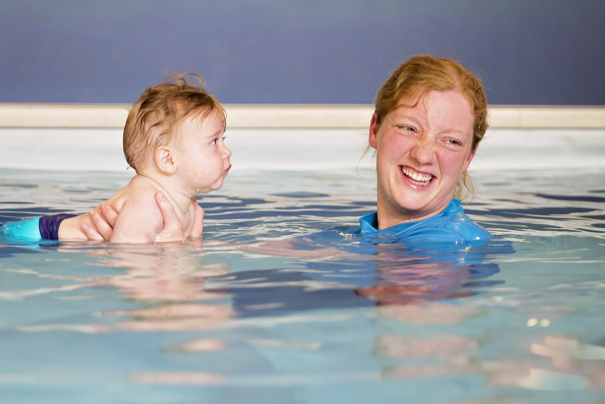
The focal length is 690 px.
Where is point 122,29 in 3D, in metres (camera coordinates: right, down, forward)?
(-1.93, -1.85, 7.36)

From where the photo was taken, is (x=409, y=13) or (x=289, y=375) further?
(x=409, y=13)

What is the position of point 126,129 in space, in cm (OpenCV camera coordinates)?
(-66, -27, 258)

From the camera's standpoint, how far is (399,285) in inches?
65.4

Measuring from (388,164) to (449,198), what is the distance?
256mm

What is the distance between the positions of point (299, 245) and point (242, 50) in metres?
5.62

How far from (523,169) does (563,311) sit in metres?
3.68

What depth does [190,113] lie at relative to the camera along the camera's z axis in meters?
2.48

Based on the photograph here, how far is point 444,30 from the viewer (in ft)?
25.2

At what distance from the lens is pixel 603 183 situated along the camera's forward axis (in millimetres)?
4110

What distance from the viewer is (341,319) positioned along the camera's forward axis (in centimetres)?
138

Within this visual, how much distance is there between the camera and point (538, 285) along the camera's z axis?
1.69m

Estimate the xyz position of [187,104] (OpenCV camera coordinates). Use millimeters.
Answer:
(-416, -352, 2479)

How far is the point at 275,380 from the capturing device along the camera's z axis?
1.05 m

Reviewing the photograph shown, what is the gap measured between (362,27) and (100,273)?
6.39m

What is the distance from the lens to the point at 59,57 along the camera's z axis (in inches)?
287

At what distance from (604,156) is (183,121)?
3682 mm

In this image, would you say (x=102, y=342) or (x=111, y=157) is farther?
(x=111, y=157)

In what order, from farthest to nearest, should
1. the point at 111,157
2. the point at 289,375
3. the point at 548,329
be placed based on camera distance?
1. the point at 111,157
2. the point at 548,329
3. the point at 289,375

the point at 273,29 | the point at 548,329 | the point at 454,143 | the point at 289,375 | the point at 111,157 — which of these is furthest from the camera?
the point at 273,29

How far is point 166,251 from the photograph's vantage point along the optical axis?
6.98ft

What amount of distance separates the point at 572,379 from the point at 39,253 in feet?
5.18
